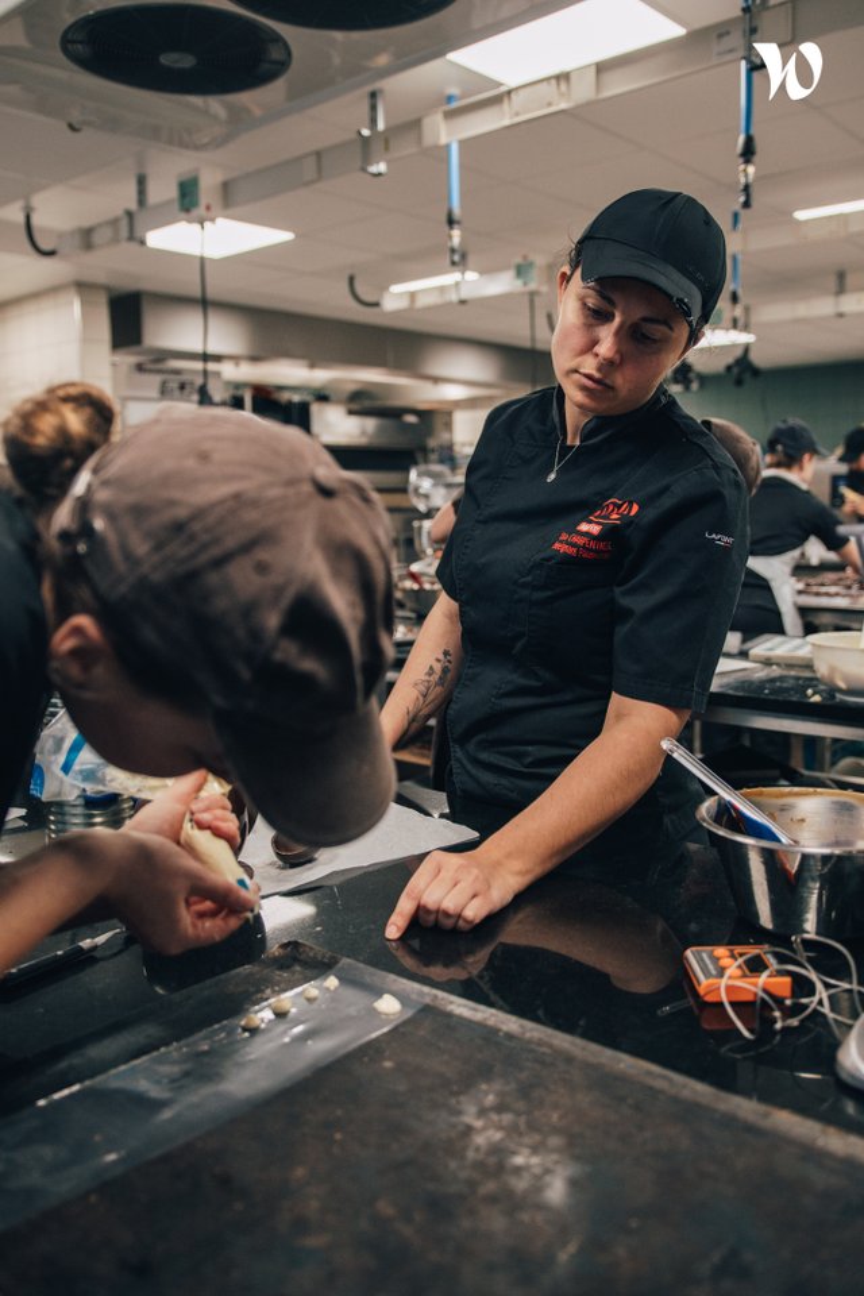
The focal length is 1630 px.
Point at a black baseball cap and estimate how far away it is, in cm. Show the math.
Position in the image: (659, 249)
Edges: (594, 219), (725, 278)
Size in pixels = sqrt((725 - 594)^2 + (278 - 219)^2) = 144 px
Physical size: about 16.2 cm
Distance = focal length * physical size / size in pixels = 1630 * 16.2 / 144 = 183.4 cm
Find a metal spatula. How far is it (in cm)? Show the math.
Position in the image: (731, 797)
Edges: (660, 739), (795, 845)
Size in pixels = sqrt((795 - 660)^2 + (845 - 739)^2) = 172 px
Physical size: about 16.5 cm
Distance = focal length * physical size / size in pixels = 1630 * 16.5 / 172 = 156.4 cm
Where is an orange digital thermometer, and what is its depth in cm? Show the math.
Position in the image: (736, 972)
Edges: (685, 965), (791, 980)
Size in pixels = sqrt((791 - 685)^2 + (980 - 965)^2) = 107 px
Physical size: about 9.5 cm
Distance = focal length * physical size / size in pixels = 1630 * 9.5 / 107 = 144.7 cm
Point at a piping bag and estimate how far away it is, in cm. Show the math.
Position in the image: (213, 845)
Edges: (201, 786), (250, 921)
Size in pixels = sqrt((250 - 201)^2 + (921 - 786)^2) = 144 px
Physical size: about 14.1 cm
Distance = focal length * physical size / size in pixels = 1630 * 14.1 / 144 = 159.6 cm
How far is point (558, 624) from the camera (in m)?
1.909
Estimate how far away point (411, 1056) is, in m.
1.328
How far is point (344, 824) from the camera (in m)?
1.238
